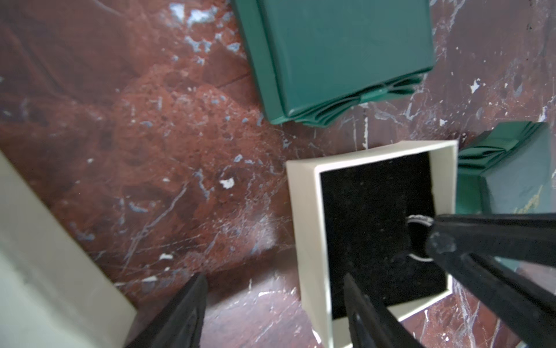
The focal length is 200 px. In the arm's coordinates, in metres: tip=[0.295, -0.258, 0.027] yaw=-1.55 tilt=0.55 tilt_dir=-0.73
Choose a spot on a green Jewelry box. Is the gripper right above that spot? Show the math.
Green Jewelry box: pixel (334, 56)
Where the gripper would land: (265, 266)
Offset right in the picture ≈ 0.015 m
Offset up in the picture ≈ 0.093 m
Picture right, in the arm's axes = (cos(yaw), sin(yaw)) = (cos(-1.55), sin(-1.55)) = (0.021, -1.000)
Picture up, in the arm's axes = (-sin(yaw), cos(yaw)) = (1.000, 0.021)
Move = offset right * picture right + offset up * picture up = 0.015 * (0.021, -1.000) + 0.093 * (1.000, 0.021) = (0.093, -0.013) m
New position = tip + move = (0.295, -0.258) + (0.093, -0.013) = (0.388, -0.271) m
Distance to move = sqrt(0.093^2 + (-0.013)^2) = 0.094 m
Lined up (within 0.02 m)? 0.094 >= 0.02, so no
